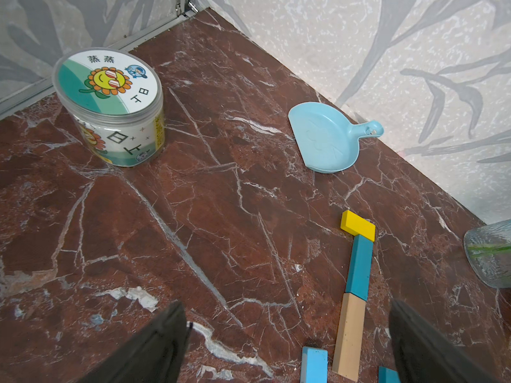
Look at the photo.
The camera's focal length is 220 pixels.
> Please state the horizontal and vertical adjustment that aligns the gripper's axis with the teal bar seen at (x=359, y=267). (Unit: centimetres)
right: 11 / down: 16
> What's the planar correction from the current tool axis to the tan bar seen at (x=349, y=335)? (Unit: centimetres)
right: 8 / down: 20
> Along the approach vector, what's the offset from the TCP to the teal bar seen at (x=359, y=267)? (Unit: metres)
0.18
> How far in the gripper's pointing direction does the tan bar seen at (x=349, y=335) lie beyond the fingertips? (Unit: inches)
4
